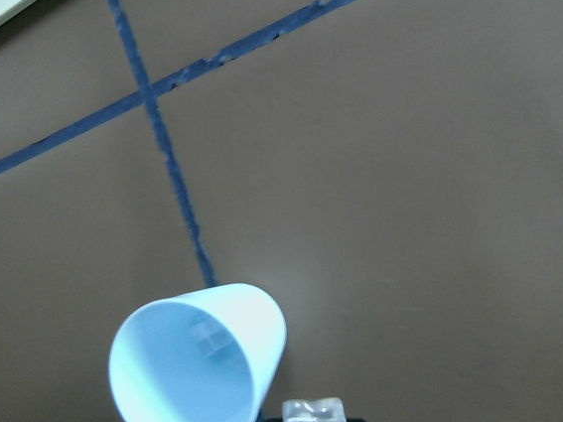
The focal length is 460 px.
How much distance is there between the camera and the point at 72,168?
0.327m

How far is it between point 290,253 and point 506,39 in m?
0.167

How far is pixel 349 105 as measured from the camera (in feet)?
0.873

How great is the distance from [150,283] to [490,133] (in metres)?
0.231

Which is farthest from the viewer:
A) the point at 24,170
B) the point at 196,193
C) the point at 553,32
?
the point at 24,170

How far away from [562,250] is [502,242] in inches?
1.11

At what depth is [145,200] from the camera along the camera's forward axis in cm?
31.1

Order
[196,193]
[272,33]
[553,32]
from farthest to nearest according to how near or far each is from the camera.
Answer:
[196,193] → [272,33] → [553,32]

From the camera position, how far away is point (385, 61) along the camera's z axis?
258 mm

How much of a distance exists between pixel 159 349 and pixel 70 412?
14.5 centimetres

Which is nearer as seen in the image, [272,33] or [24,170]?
[272,33]

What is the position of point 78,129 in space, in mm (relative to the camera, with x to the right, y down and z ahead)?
(-144, -58, 323)

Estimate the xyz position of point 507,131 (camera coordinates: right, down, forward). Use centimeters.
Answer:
(11.9, -4.2, 24.3)

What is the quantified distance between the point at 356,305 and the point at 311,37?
0.528 feet

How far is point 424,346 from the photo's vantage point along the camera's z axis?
0.263m

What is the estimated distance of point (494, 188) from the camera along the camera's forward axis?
0.247 metres

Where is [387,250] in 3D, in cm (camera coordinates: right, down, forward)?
(6.1, 2.3, 26.6)

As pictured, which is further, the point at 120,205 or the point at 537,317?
the point at 120,205

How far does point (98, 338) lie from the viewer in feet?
1.082

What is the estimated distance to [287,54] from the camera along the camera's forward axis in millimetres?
275

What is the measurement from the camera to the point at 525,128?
24.0cm

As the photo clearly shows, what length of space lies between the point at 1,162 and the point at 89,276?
11.5 cm

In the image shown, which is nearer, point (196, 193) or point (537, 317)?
point (537, 317)
